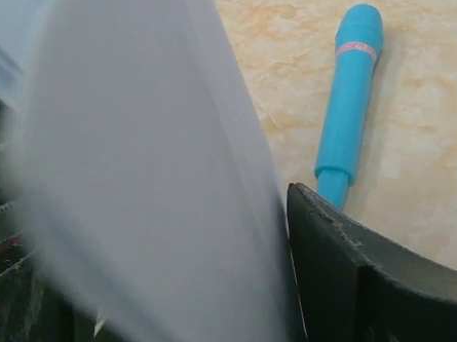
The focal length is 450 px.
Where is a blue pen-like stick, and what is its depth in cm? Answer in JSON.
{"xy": [360, 31], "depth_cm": 42.4}
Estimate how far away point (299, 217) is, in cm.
12.9
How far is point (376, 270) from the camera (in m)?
0.08
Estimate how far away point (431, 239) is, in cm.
30.7
